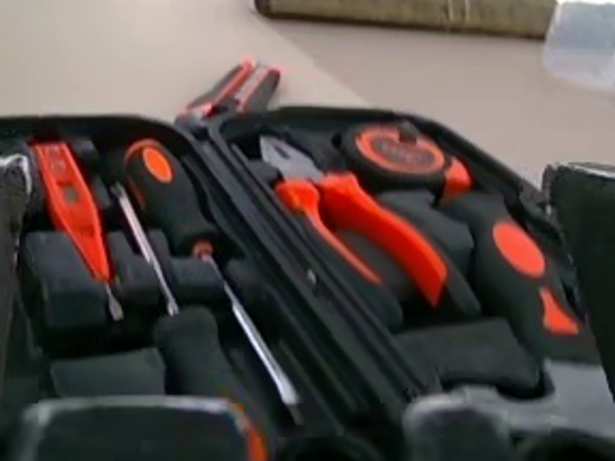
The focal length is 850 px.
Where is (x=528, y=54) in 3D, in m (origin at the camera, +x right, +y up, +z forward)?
(0.193, 0.156, 0.747)

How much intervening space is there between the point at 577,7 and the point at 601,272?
630 mm

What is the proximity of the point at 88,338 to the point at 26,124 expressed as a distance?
0.459 ft

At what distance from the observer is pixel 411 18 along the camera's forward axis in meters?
0.726

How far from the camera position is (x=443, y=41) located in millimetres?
732

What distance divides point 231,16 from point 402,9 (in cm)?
14.8

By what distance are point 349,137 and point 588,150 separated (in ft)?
0.749

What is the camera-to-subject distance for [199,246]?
1.042 feet

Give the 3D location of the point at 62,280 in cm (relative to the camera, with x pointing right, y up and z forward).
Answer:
(-8.1, -1.6, 27.7)

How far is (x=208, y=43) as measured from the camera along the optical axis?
62.0cm

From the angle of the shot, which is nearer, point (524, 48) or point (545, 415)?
point (545, 415)

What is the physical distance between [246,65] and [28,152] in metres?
0.219

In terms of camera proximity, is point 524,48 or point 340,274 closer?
point 340,274

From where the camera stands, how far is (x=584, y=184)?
0.098 meters

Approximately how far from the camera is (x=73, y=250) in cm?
29.3

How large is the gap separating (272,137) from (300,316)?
14.5 cm

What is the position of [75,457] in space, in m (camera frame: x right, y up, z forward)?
(-0.014, -0.013, 0.050)

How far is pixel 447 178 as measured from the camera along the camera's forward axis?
402 mm

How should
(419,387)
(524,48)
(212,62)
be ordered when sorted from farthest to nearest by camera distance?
(524,48)
(212,62)
(419,387)

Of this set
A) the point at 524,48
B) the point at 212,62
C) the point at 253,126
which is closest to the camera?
the point at 253,126

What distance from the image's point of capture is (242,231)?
32.5 cm

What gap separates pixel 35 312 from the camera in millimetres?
275

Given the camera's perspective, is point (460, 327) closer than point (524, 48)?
Yes
